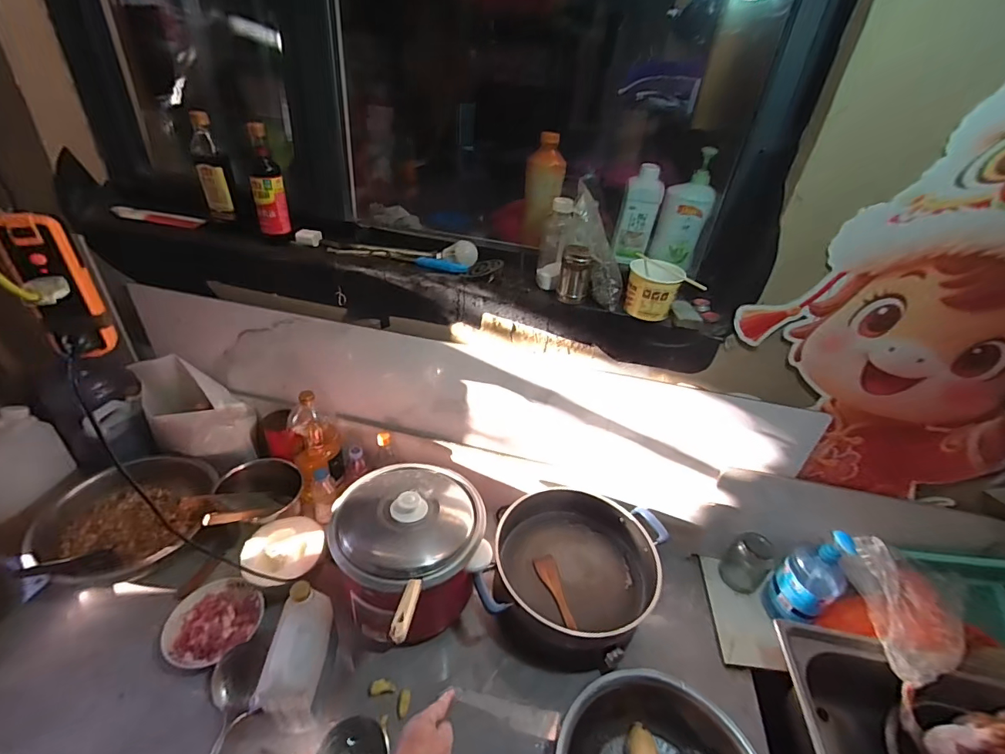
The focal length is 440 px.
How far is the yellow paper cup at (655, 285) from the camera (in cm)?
89.5
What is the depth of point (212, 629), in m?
0.863
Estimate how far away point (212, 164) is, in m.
0.948
